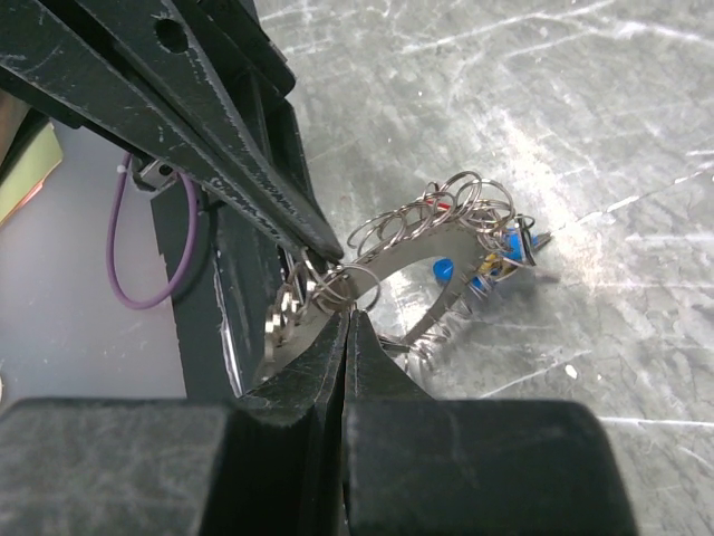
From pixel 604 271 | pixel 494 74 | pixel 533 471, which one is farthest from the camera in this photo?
pixel 494 74

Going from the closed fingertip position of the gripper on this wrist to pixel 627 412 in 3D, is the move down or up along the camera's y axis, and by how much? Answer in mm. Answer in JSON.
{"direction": "down", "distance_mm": 65}

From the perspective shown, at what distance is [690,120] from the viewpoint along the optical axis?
10.60 inches

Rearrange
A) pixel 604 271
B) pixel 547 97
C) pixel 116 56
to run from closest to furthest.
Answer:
1. pixel 116 56
2. pixel 604 271
3. pixel 547 97

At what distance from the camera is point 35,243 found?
0.510 metres

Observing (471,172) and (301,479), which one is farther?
(471,172)

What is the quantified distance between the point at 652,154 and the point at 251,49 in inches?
9.80

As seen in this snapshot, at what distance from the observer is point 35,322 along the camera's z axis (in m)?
0.477

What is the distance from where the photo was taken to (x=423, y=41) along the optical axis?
362 millimetres

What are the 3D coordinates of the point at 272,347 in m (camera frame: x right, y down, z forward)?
(-0.032, 0.029, 0.154)

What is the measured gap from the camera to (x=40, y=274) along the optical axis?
493 millimetres

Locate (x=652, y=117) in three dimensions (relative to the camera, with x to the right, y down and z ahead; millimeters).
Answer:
(184, -95, 278)

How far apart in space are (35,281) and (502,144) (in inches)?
20.38

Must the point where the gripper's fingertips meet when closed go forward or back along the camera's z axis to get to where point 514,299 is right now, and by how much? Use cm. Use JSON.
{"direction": "forward", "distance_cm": 13.7}

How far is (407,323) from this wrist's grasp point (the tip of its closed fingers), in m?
0.167

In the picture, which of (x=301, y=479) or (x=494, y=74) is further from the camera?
(x=494, y=74)

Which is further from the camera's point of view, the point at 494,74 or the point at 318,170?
the point at 318,170

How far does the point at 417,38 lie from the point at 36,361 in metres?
0.499

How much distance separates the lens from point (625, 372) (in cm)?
25.2

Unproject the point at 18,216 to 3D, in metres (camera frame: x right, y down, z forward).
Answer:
(-0.429, -0.061, 0.537)

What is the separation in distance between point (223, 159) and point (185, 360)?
0.958ft

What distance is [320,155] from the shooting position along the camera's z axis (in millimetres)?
377

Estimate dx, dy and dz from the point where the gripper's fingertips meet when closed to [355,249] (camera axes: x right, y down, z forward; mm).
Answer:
(-2, -31, 191)

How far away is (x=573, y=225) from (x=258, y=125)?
0.714 ft

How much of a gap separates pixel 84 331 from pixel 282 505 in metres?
0.477

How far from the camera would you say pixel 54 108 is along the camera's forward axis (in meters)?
0.139

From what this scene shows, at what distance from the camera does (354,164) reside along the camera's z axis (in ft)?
1.184
